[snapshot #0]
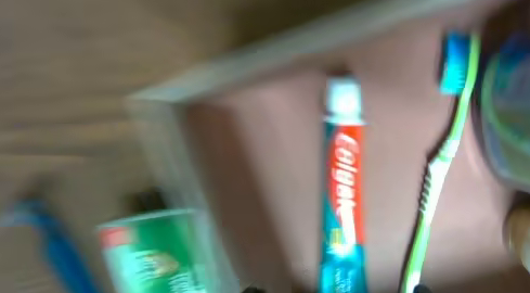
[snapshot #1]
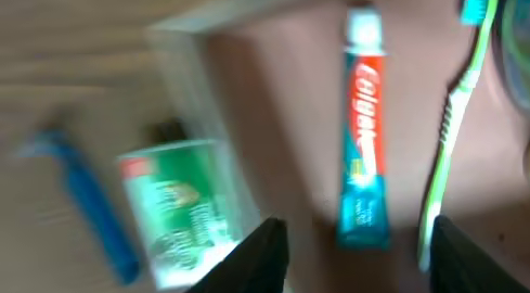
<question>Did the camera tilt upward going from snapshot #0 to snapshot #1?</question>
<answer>No.</answer>
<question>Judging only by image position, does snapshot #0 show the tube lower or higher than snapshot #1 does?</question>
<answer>Lower.</answer>
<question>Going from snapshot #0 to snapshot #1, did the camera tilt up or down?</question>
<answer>Down.</answer>
